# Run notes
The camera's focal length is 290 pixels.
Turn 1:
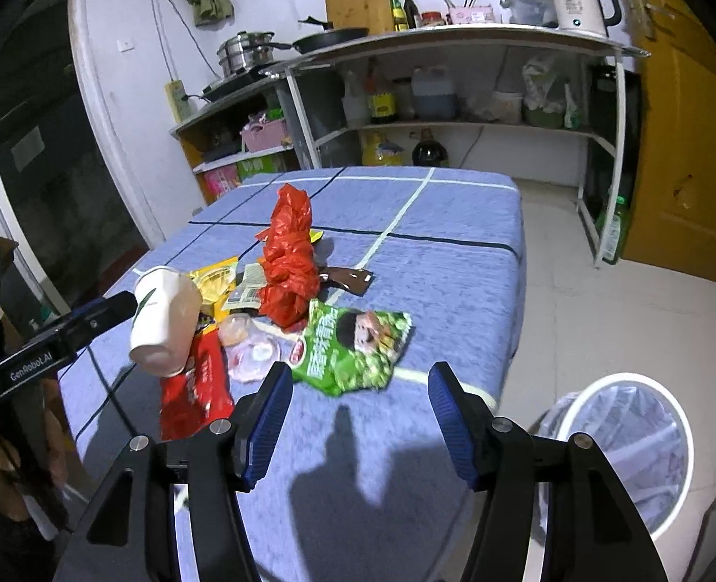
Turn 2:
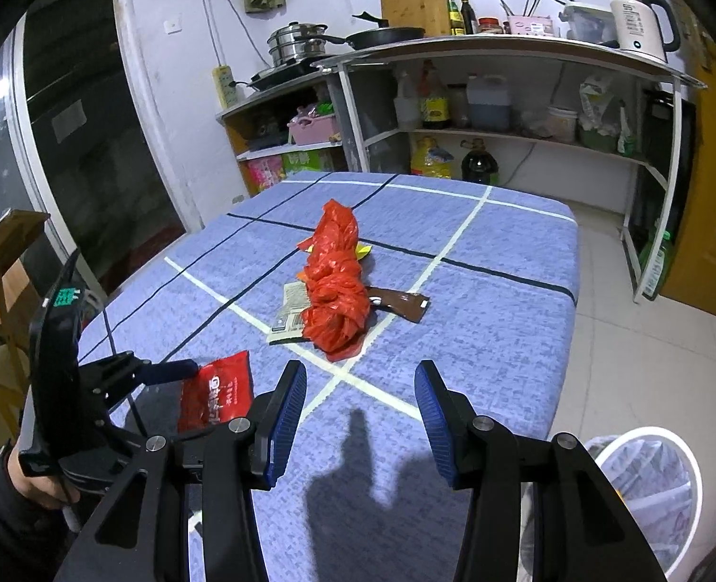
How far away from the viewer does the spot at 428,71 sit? about 0.831 m
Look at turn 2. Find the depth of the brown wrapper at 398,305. about 0.238 m
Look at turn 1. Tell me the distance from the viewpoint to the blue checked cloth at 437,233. about 0.297 m
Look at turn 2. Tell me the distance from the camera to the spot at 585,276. about 0.754 m
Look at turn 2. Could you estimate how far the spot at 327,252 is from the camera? about 0.228 m
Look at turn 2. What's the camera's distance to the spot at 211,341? about 0.260 m
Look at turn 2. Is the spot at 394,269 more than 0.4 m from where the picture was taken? no
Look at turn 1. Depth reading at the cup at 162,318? about 0.196 m
